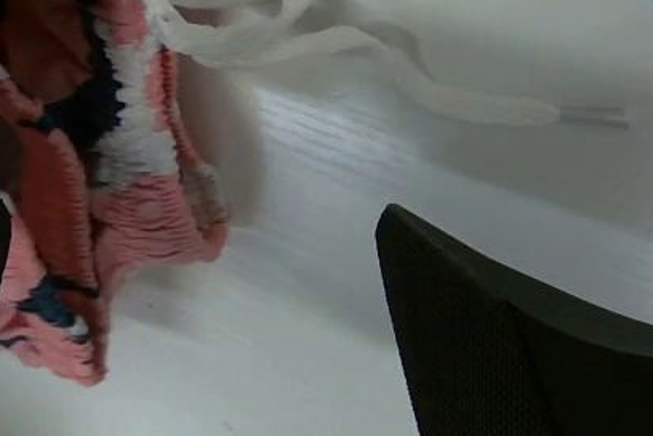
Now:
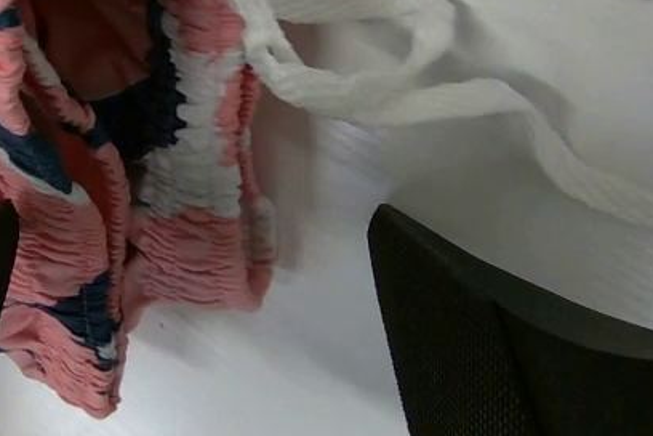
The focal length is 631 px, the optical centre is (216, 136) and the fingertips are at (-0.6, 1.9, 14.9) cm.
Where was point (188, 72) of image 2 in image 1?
[120, 63]
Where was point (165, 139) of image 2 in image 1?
[111, 123]
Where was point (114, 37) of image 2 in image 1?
[61, 49]
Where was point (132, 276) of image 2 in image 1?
[103, 247]
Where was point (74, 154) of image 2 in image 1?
[34, 146]
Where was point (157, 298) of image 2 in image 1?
[129, 262]
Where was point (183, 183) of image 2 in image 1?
[130, 156]
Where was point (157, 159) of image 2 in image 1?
[108, 142]
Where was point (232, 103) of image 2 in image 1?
[156, 78]
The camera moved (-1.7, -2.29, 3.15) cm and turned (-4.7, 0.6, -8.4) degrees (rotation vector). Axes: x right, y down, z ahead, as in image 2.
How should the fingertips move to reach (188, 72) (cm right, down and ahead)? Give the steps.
In image 1: (120, 63)
Lens distortion: small
Corrected for the turn = (120, 63) rotated by (4.7, -0.6, 8.4) degrees = (128, -4)
Disparity in y = -4 − 72 = -76 px
Pixels from centre = -4 − 136 = -140 px
Depth = (focal length × move down − pixels from centre × move ahead) / disparity = (631 × (-2.29) − (-140) × 3.15) / (-76) = (-1444.99 − (-441)) / (-76) = -1003.99 / (-76) = 13.2 cm
Right of the camera = (x − centre x) × depth / focal length = (188 − 216) × 13.2 / 631 = -0.6 cm
Down from the camera = (y − centre y) × depth / focal length = (72 − 136) × 13.2 / 631 = -1.3 cm
From the fingertips = (right, down, depth) − fingertips = (-0.6, -1.3, 13.2) − (-0.6, 1.9, 14.9) = (0.0, -3.2, -1.7) cm
Between the fingers? no
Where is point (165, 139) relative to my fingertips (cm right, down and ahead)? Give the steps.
In image 1: (111, 123)
Lens distortion: small
Corrected for the turn = (111, 123) rotated by (4.7, -0.6, 8.4) degrees = (110, 55)
Disparity in y = 55 − 139 = -84 px
Pixels from centre = 55 − 136 = -81 px
Depth = (focal length × move down − pixels from centre × move ahead) / disparity = (631 × (-2.29) − (-81) × 3.15) / (-84) = (-1444.99 − (-255.15)) / (-84) = -1189.84 / (-84) = 14.2 cm
Right of the camera = (x − centre x) × depth / focal length = (165 − 216) × 14.2 / 631 = -1.1 cm
Down from the camera = (y − centre y) × depth / focal length = (139 − 136) × 14.2 / 631 = 0.1 cm
From the fingertips = (right, down, depth) − fingertips = (-1.1, 0.1, 14.2) − (-0.6, 1.9, 14.9) = (-0.5, -1.8, -0.7) cm
Between the fingers? no
